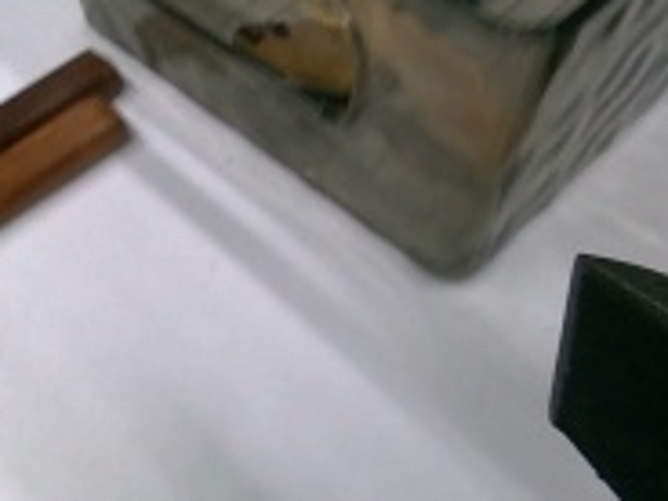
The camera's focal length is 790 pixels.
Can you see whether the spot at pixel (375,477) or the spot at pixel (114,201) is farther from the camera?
The spot at pixel (114,201).
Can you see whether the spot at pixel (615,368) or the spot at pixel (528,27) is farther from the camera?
The spot at pixel (528,27).
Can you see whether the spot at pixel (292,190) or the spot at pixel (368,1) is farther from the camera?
The spot at pixel (292,190).
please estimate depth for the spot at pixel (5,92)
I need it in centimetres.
22.8cm.
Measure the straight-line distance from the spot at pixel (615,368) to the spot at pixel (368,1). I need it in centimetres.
8.7cm.
